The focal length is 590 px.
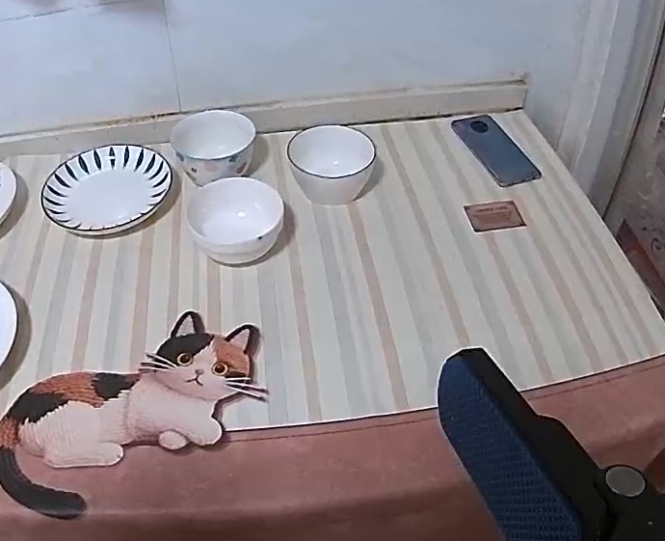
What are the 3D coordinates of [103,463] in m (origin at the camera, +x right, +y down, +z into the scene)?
(-0.206, 0.189, 0.517)

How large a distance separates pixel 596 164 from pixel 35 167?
0.871 metres

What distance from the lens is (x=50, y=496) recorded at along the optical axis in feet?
1.594

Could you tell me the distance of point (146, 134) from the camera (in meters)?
0.834

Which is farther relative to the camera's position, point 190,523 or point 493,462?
point 190,523

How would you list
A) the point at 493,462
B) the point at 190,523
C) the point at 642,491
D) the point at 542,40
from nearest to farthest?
1. the point at 642,491
2. the point at 493,462
3. the point at 190,523
4. the point at 542,40

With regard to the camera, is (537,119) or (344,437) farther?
(537,119)

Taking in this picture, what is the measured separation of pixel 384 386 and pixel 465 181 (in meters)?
0.343

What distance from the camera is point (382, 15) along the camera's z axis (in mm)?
783

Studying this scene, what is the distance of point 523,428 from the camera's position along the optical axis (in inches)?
3.90

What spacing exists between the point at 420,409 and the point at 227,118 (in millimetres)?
473

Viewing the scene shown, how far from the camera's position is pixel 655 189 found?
0.778 meters

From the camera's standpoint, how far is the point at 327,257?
0.710m

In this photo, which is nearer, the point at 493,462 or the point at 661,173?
the point at 493,462

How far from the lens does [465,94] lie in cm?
89.7

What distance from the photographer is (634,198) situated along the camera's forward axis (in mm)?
833

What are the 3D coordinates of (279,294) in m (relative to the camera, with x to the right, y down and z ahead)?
(-0.060, 0.027, 0.672)

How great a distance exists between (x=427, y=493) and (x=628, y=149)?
23.45 inches

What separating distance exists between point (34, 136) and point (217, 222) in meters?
0.339

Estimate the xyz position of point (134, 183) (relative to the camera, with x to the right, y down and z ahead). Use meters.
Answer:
(-0.273, -0.119, 0.788)

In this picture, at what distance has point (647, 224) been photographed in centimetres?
80.7

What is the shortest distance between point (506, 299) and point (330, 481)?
0.960 ft

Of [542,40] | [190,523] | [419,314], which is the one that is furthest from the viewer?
[542,40]
